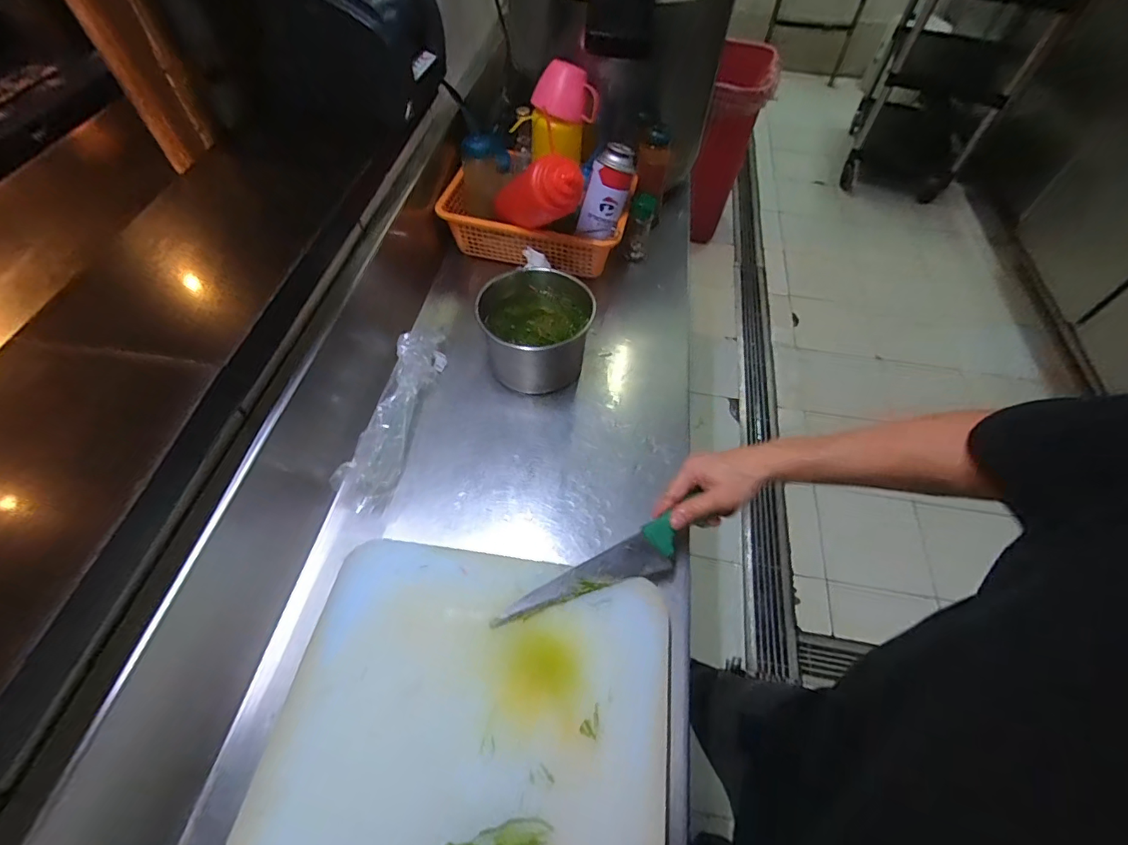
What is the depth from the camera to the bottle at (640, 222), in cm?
84.1
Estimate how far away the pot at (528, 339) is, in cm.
69.8
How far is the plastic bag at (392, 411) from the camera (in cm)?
65.4
